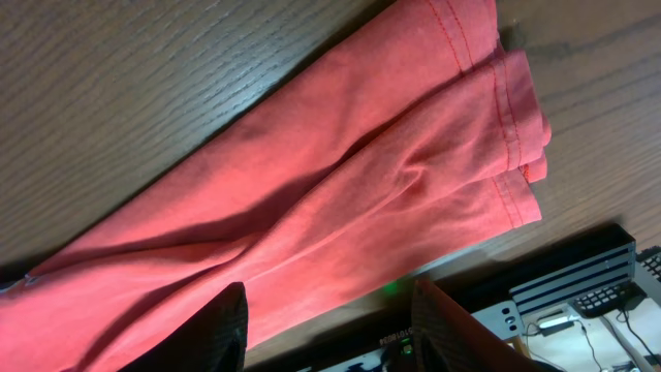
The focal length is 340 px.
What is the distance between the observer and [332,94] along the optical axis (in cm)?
17.0

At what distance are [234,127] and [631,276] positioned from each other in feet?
1.167

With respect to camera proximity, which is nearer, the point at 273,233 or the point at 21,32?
the point at 21,32

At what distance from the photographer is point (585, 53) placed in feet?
0.602

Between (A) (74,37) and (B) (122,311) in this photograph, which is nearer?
(A) (74,37)

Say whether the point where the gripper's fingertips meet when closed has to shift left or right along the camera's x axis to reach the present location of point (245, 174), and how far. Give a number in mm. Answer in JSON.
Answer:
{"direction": "left", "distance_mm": 47}

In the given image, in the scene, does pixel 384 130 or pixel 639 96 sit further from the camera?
pixel 639 96

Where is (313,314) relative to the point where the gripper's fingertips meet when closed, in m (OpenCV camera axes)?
(-0.011, 0.074, 0.184)

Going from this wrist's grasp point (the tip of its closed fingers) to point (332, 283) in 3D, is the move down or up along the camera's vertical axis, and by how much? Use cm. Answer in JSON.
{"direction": "down", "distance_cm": 4.2}

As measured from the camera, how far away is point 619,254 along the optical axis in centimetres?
27.0

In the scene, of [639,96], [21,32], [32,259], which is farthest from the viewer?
[32,259]

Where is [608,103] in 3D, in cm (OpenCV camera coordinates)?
(17.4, -5.0, 20.5)

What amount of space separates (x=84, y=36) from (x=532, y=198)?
266 millimetres

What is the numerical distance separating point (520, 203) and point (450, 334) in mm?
186

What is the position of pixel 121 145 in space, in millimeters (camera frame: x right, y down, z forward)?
(-115, -22, 185)

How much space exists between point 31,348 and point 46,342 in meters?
0.014

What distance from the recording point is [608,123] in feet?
0.702

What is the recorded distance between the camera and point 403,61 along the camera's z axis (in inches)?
6.37

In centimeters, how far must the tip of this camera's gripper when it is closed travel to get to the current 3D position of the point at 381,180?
10.4

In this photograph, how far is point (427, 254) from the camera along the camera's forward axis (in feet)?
0.842

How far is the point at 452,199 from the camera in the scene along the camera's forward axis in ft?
0.740

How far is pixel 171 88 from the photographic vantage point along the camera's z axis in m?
0.170

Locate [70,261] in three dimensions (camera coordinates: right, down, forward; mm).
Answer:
(-173, 52, 223)

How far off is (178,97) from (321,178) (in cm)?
8.8

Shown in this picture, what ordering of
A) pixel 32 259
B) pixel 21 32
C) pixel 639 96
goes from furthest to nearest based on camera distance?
pixel 32 259 > pixel 639 96 > pixel 21 32

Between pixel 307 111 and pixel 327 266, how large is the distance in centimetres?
12.5

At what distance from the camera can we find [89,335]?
0.257 metres
